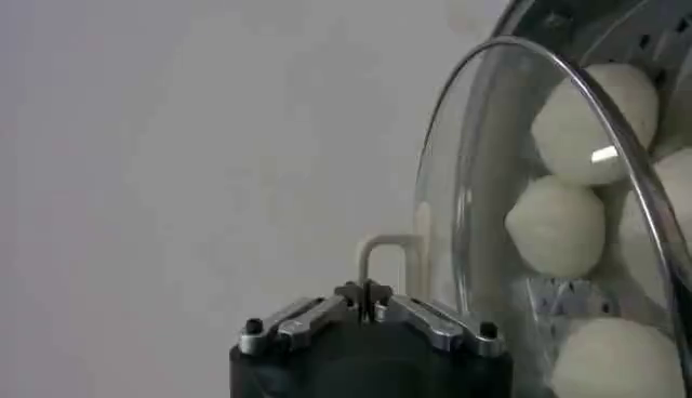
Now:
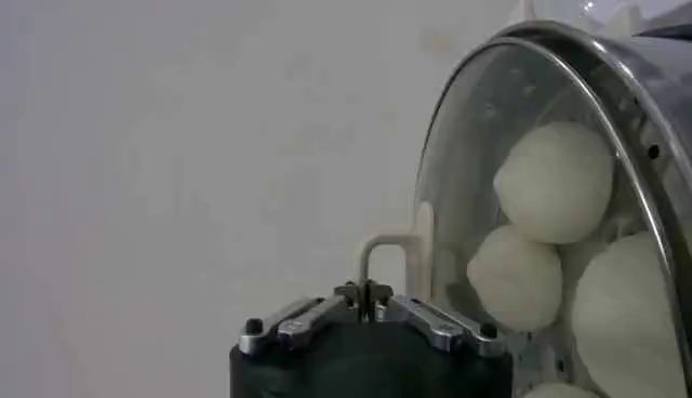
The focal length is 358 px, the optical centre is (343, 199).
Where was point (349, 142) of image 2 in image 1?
[379, 122]
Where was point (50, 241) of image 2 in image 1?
[103, 226]
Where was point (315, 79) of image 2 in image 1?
[343, 64]
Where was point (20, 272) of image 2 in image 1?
[78, 254]
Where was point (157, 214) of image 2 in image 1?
[198, 198]
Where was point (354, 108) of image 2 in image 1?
[382, 90]
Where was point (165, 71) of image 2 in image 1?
[202, 64]
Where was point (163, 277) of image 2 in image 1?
[206, 257]
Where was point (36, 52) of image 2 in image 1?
[86, 53]
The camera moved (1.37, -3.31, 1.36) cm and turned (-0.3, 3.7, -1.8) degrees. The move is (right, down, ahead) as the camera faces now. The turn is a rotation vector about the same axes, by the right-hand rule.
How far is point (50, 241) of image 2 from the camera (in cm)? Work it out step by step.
Same point in image 1: (103, 226)
Lens distortion: small
Corrected for the turn = (103, 226) rotated by (0.3, -3.7, 1.8) degrees = (67, 217)
Shift in y = 217 - 241 = -24 px
Pixels from centre = 217 - 199 = 18 px
Depth = (focal length * move down - pixels from centre * move ahead) / shift = (358 * (-3.31) - 18 * 1.36) / (-24) = (-1184.98 - 24.48) / (-24) = -1209.46 / (-24) = 50.4 cm
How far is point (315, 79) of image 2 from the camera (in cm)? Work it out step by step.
Same point in image 1: (343, 64)
Lens distortion: small
Corrected for the turn = (343, 64) rotated by (0.3, -3.7, 1.8) degrees = (324, 61)
Shift in y = 61 - 79 = -18 px
Pixels from centre = 61 - 199 = -138 px
Depth = (focal length * move down - pixels from centre * move ahead) / shift = (358 * (-3.31) - (-138) * 1.36) / (-18) = (-1184.98 - (-187.68)) / (-18) = -997.3 / (-18) = 55.4 cm
